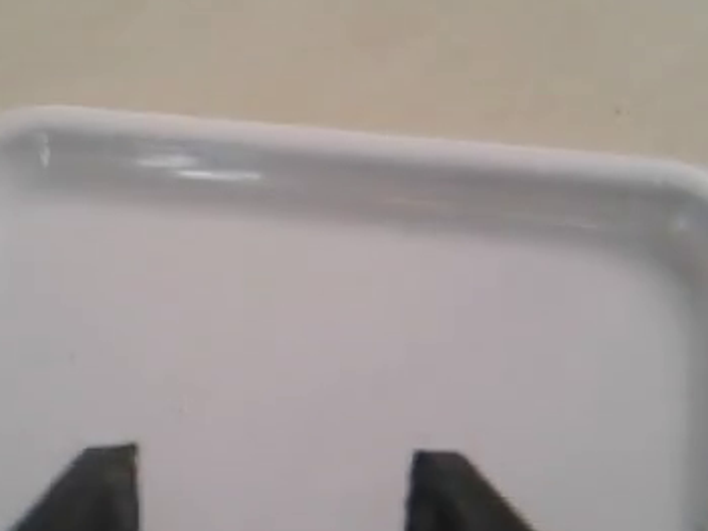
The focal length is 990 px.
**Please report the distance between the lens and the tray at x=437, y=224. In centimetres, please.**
23.1

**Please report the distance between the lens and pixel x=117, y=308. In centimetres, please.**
22.8

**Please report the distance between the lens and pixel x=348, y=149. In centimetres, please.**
23.1

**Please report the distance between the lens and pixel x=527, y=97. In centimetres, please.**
23.9

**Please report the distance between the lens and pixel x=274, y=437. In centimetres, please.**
22.2

